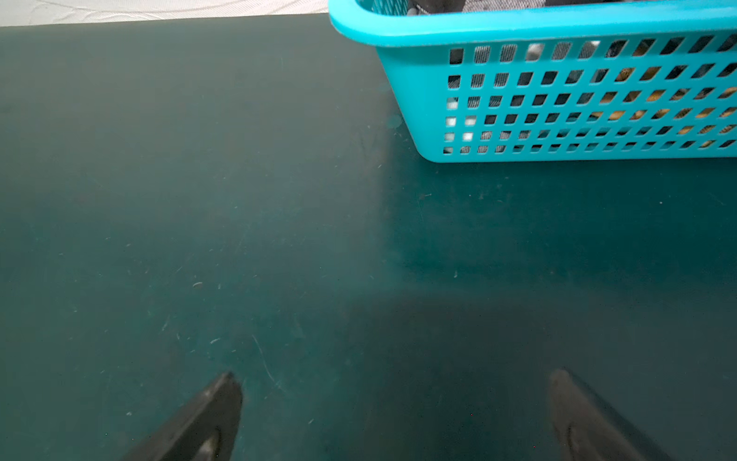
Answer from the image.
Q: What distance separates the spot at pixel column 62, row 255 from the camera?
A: 21.6 centimeters
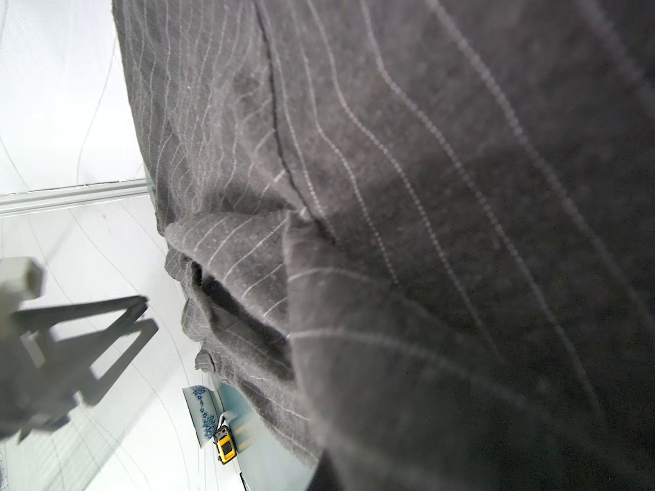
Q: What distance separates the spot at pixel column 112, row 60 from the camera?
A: 48.8 centimeters
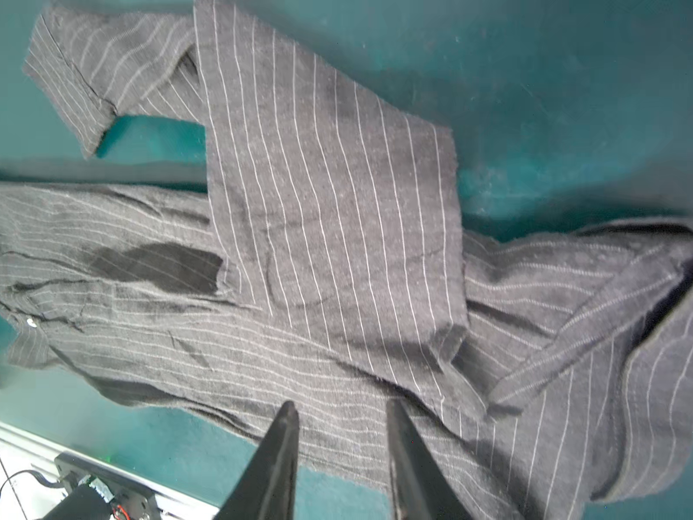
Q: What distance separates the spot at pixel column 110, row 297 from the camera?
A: 30.0 centimeters
